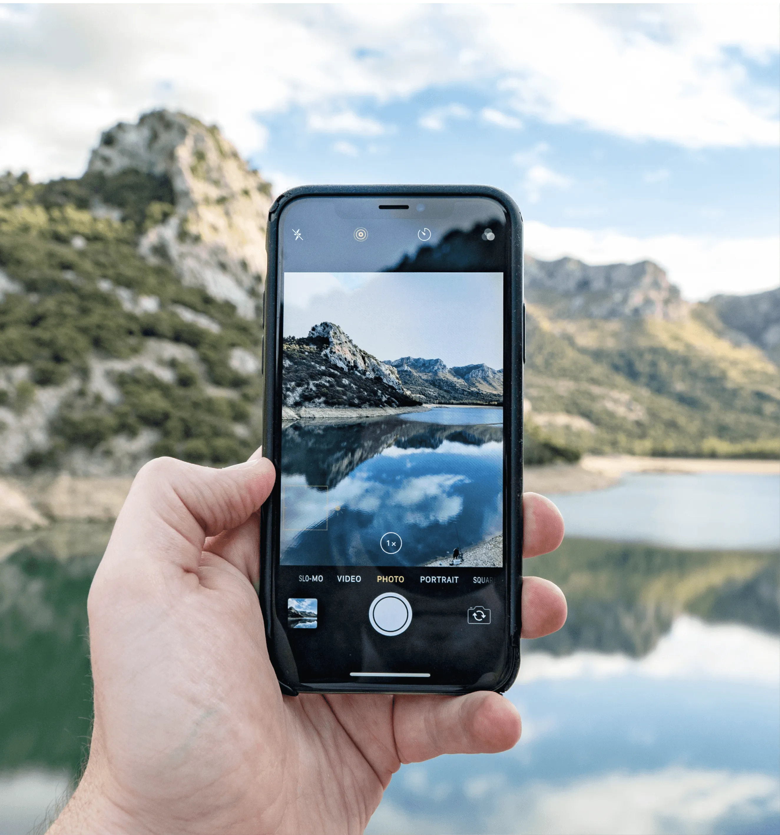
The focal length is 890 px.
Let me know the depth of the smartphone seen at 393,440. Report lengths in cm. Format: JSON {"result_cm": 25.9}
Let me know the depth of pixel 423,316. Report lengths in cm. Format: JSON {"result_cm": 26.1}
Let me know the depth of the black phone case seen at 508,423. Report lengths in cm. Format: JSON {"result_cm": 26.1}
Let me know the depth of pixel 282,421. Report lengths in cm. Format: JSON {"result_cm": 26.4}
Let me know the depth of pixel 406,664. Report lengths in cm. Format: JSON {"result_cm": 25.0}
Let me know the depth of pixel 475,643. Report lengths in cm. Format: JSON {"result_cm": 25.1}
